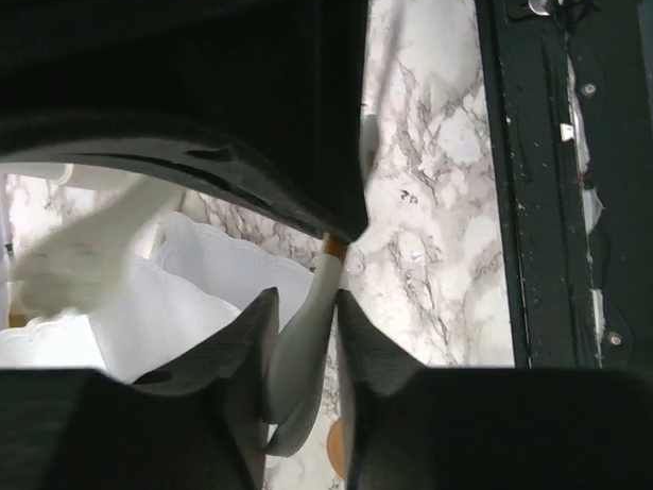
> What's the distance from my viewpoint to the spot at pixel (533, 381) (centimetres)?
Around 3.3 cm.
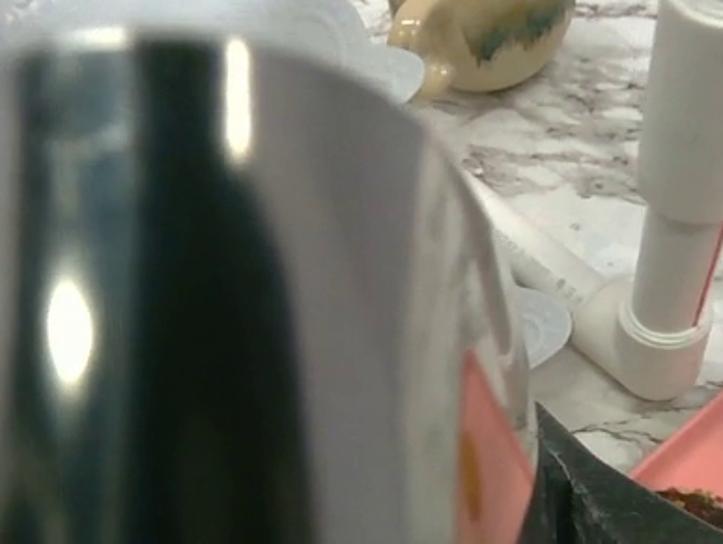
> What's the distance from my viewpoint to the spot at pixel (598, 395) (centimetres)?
Around 29.1 cm.
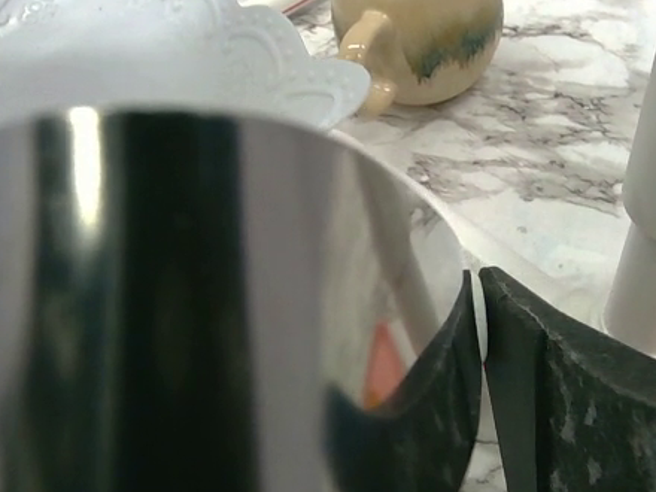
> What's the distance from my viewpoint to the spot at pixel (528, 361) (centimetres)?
Around 9.8 cm.
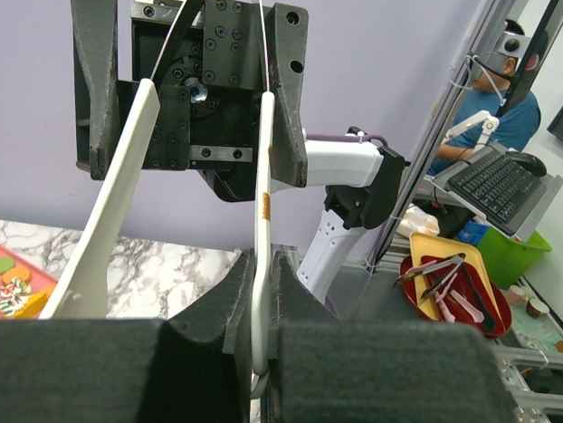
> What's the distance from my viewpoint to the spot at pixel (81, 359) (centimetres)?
Around 3.2 cm.
